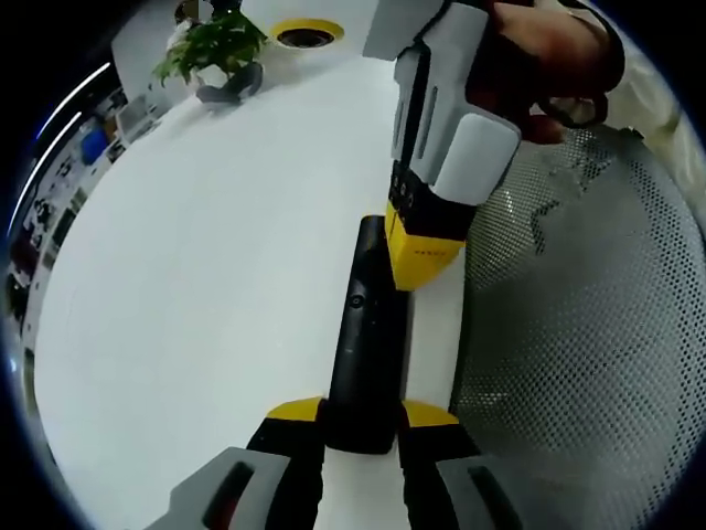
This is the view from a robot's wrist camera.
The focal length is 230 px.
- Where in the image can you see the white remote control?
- Not in this picture
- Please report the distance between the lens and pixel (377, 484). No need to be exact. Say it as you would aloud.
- Ten centimetres
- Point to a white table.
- (186, 286)
